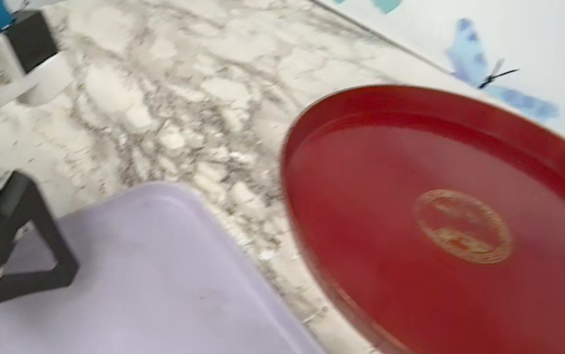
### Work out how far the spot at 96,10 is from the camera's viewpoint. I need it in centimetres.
approximately 54.5 centimetres

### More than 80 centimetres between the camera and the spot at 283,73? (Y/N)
N

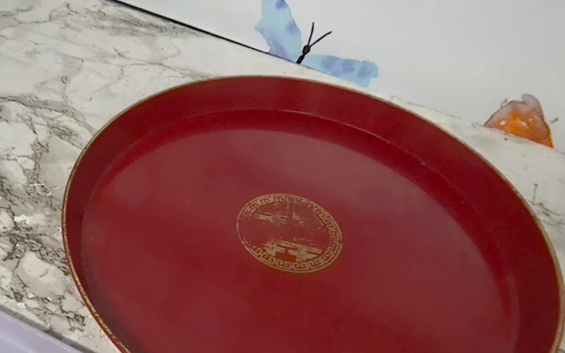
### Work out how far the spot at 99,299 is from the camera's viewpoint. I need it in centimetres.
approximately 26.6 centimetres

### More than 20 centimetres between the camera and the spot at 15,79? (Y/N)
Y

